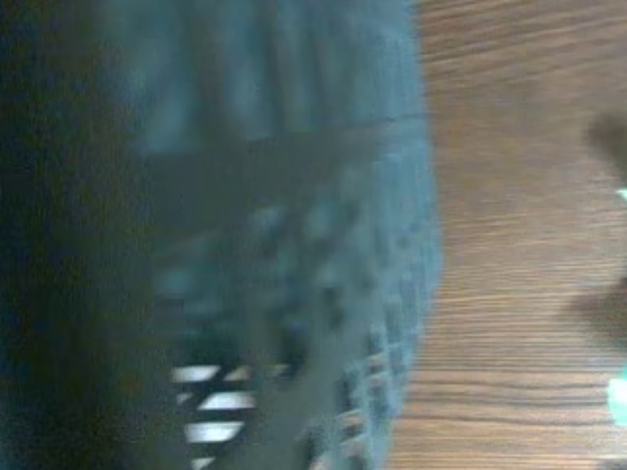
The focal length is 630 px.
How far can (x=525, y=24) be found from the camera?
264 mm

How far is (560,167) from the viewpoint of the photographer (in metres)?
0.270

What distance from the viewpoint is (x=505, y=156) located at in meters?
0.279

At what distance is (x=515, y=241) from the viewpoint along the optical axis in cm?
28.5

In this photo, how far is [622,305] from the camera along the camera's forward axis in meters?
0.272

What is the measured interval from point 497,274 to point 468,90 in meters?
0.086

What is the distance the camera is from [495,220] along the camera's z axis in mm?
286

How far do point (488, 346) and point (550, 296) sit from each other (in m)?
0.040

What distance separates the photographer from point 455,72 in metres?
0.279

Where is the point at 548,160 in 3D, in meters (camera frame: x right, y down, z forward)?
(0.105, -0.034, 0.272)

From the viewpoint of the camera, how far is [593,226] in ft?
0.886

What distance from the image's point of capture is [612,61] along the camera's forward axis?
253 mm

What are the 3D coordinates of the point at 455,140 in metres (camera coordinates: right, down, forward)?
(0.065, -0.043, 0.285)

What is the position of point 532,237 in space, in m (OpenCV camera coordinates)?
(0.102, 0.001, 0.281)

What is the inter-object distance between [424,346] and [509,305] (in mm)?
49

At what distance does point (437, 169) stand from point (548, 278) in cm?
7.3
